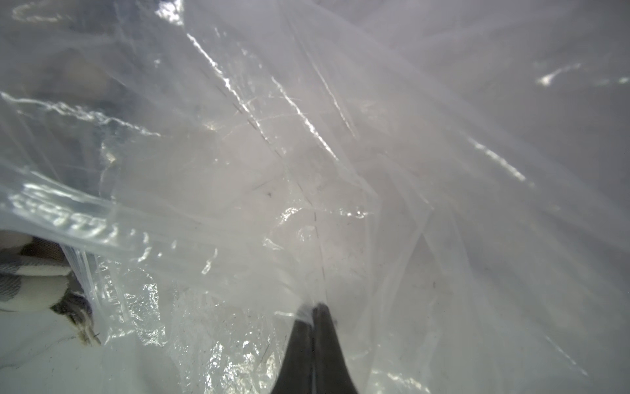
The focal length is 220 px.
Input: Camera-to-pixel (60,362) range? Reply in plain English.
Output: Pixel (60,362) sits 25.9cm from the camera.
Input: Range to pixel (319,349)? Reply in plain English.
Output: The camera depth at pixel (319,349) is 7.1cm.
Input: Pixel (84,358) is how far from the camera? Reply in plain English.
Output: Pixel (84,358) lies at roughly 25.1cm from the camera.
Input: please estimate depth for pixel (257,349)
Reply in plain English.
Output: As far as I can tell, pixel (257,349) is 19.0cm from the camera.
Input: For pixel (117,378) and pixel (344,364), whose distance to the camera is larger? Reply in plain English.
Output: Comparing how far pixel (117,378) and pixel (344,364) are from the camera, the farther is pixel (117,378).
Input: Are the camera and pixel (183,340) less than 9cm apart? Reply YES or NO.
Output: NO
